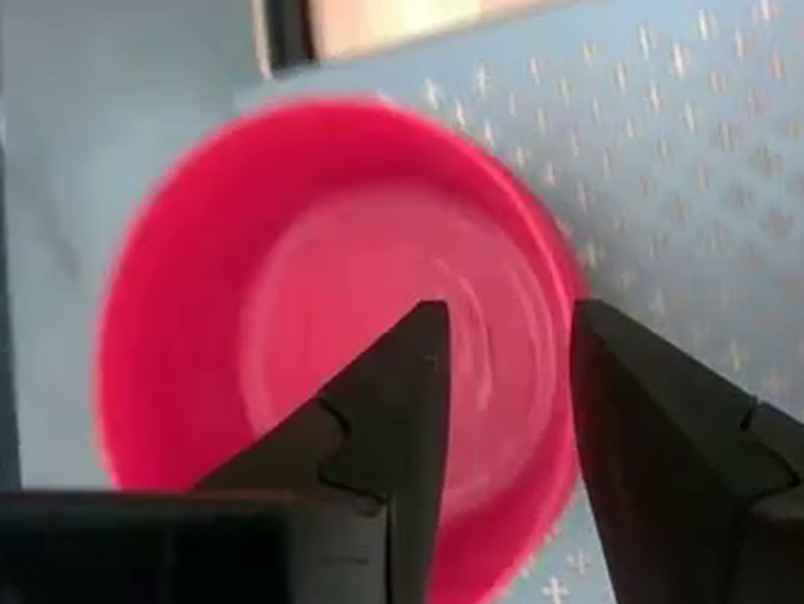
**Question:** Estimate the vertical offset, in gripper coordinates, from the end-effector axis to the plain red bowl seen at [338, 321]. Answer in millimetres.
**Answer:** down by 63

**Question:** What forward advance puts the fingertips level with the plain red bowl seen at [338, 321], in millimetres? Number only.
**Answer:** 115

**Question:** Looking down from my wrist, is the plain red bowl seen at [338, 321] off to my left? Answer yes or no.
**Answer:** yes

